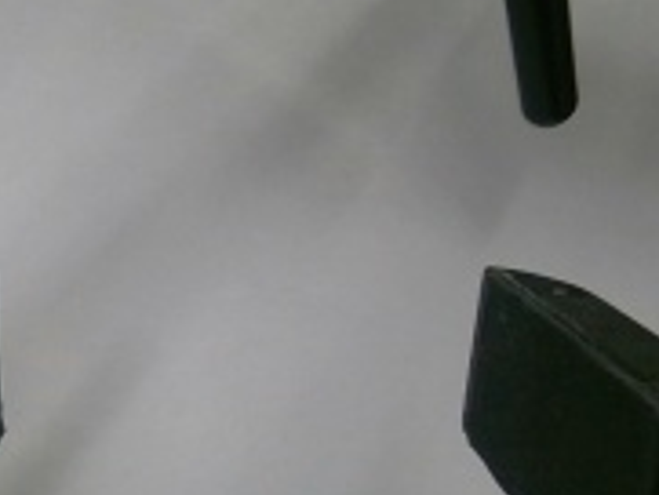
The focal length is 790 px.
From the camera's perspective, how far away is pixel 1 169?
167 millimetres

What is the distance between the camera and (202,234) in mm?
185

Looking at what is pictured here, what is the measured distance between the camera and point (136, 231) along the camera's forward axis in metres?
0.176

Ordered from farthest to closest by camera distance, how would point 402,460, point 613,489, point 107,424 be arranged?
point 402,460 → point 107,424 → point 613,489

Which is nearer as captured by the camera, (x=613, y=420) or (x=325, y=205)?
(x=613, y=420)

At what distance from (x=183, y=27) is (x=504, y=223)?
10.3cm

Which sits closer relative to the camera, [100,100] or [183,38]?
[100,100]

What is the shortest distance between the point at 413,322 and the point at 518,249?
4.6 cm

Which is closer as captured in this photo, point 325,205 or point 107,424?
point 107,424

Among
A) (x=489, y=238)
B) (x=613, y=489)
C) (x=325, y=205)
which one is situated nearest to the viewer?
(x=613, y=489)

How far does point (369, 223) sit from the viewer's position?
0.691ft

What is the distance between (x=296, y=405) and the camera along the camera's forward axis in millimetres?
175

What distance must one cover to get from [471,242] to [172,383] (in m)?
0.097

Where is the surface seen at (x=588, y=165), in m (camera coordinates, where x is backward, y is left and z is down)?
(-0.263, -0.075, -0.024)

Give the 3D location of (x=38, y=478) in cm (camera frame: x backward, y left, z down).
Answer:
(-13.9, 5.5, 4.4)

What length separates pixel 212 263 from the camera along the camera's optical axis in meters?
0.182

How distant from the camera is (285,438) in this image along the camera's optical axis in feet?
0.556

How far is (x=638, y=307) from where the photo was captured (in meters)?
0.242

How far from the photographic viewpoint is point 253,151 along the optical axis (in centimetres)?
20.4

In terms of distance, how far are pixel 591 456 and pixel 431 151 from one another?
155 mm

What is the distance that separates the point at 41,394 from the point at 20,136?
6.3cm

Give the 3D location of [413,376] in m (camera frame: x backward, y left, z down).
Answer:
(-0.194, -0.019, 0.031)
